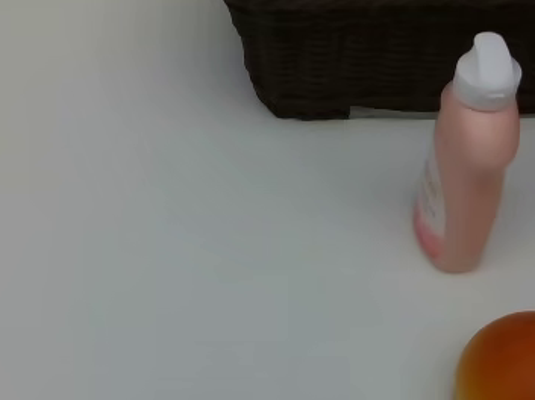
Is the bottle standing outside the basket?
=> Yes, the bottle is on the pale surface in front of the basket.
Looking at this photo, what's the depth of the pink bottle @ x=466, y=167? In centimeters, please. Reply in plain English.
=> The pink bottle @ x=466, y=167 is at a depth of 42.0 centimetres.
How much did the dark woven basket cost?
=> I can't tell what the basket cost from a photo.
Planning a pinch grasp on the pink bottle @ x=466, y=167: how wide is it? In centimeters, please. Reply in plain English.
=> The real width of the pink bottle @ x=466, y=167 is roughly 3.7 centimetres.
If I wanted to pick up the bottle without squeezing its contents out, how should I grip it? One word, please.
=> Gently
